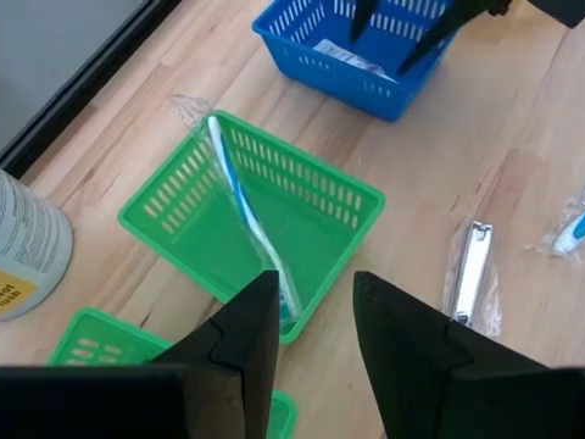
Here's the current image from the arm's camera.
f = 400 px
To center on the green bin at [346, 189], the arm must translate right.
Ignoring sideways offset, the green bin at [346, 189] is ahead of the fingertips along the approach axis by 160 mm.
